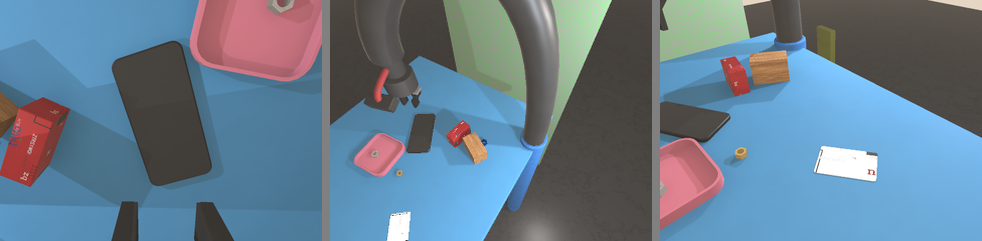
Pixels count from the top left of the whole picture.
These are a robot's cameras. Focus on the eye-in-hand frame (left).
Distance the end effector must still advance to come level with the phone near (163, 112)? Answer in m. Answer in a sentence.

Along where the gripper points, the separation between its tips and the phone near (163, 112) is 0.148 meters.

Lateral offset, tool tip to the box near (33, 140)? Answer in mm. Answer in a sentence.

The horizontal offset in the image from the tool tip to the box near (33, 140) is 116 millimeters left.

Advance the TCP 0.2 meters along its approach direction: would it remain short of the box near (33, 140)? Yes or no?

No.

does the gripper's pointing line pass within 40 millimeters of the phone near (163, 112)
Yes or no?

Yes.

